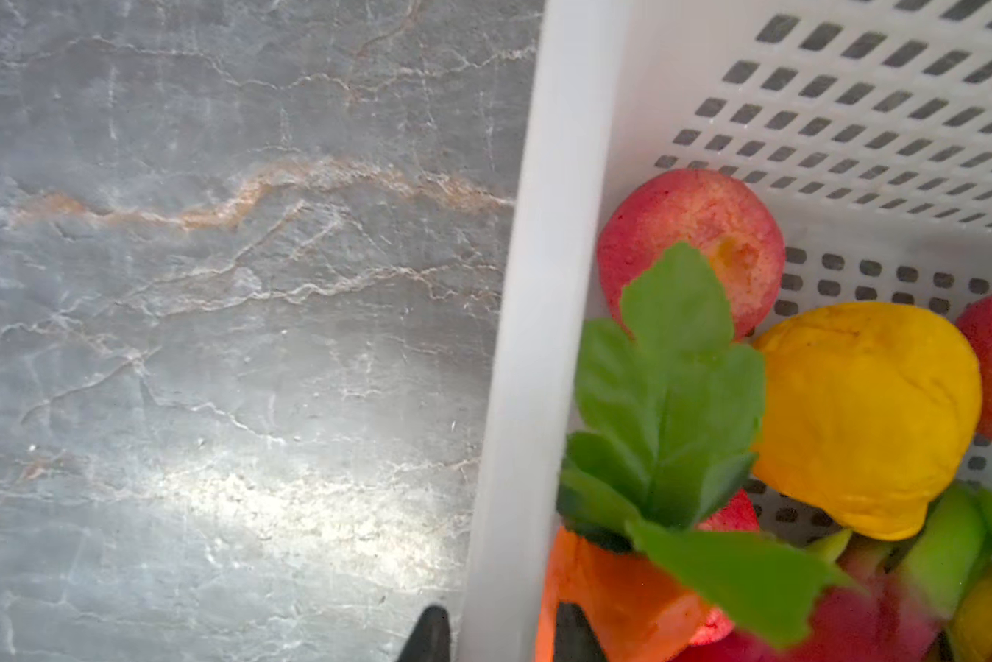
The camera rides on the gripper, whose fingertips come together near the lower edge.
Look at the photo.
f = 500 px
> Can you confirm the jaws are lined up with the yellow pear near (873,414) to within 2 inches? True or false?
false
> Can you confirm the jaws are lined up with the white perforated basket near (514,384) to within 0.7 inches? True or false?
false
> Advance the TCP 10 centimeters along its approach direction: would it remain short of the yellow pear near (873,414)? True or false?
false
